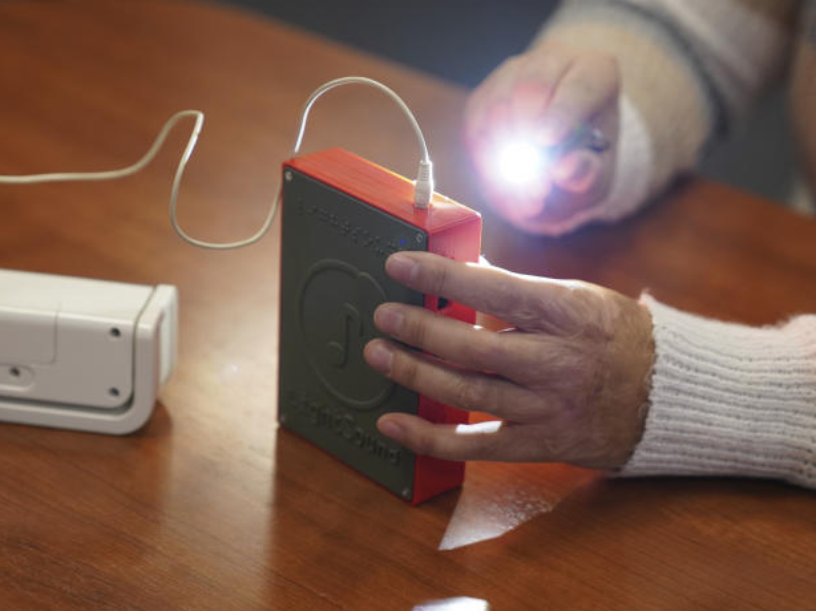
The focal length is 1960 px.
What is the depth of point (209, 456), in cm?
109.7
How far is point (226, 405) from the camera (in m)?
1.141
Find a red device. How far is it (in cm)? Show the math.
Pixel: (344, 304)
Edge pixels: (344, 150), (371, 477)
Apparent span = sqrt((371 - 344)^2 + (477 - 150)^2) = 328 px
True span: about 18.0 cm
Depth = focal length * true span / apparent span = 1960 * 18.0 / 328 = 107.6 cm
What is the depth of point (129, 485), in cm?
106.8
